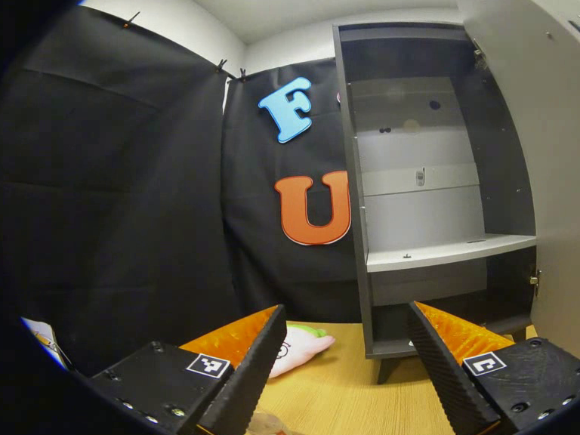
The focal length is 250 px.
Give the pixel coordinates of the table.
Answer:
(354, 399)

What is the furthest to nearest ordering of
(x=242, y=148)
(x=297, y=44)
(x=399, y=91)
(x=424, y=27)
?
1. (x=297, y=44)
2. (x=242, y=148)
3. (x=399, y=91)
4. (x=424, y=27)

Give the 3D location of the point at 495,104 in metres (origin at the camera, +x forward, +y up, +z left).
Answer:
(0.340, 0.293, -0.447)

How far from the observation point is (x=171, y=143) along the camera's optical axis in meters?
0.84

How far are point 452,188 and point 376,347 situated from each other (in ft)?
1.69

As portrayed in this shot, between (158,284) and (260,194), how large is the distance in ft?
1.87

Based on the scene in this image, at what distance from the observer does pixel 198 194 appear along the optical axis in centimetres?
93.0

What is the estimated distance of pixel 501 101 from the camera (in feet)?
1.02

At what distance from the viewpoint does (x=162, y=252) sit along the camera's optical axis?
782mm

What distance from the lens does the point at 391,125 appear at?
0.62 metres

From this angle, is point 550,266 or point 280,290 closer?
point 550,266

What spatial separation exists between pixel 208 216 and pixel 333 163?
552 mm

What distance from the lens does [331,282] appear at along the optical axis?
0.83m

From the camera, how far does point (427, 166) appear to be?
584 mm

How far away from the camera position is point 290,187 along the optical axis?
931 millimetres

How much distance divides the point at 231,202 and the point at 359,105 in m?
0.66

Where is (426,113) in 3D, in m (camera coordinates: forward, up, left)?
(0.582, 0.361, -0.398)

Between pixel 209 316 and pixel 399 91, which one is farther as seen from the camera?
pixel 209 316
